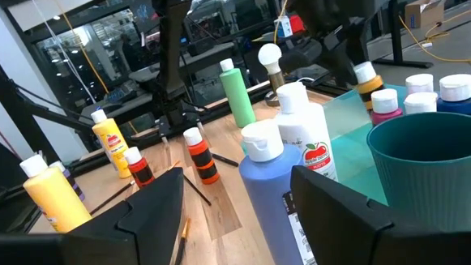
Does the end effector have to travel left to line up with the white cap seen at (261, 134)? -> Nope.
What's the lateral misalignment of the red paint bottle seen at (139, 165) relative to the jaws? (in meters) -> The lateral move that lines the hand up with the red paint bottle seen at (139, 165) is 0.148 m left.
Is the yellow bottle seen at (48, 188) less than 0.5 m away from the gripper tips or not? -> Yep.
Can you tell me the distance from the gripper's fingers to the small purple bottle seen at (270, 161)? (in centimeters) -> The distance separating the small purple bottle seen at (270, 161) from the fingertips is 8.9 cm.
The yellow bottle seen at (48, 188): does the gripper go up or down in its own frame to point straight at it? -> To aim directly at the yellow bottle seen at (48, 188), the end effector must shift, in its own frame, down.
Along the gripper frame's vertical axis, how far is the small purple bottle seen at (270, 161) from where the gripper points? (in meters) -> The gripper's vertical error to the small purple bottle seen at (270, 161), expressed in its own frame, is 0.033 m down.
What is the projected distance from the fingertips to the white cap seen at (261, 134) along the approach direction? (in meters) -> Projected onto the approach axis, the distance from the fingertips to the white cap seen at (261, 134) comes to 0.081 m.
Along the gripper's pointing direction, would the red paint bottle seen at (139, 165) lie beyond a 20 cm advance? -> Yep.
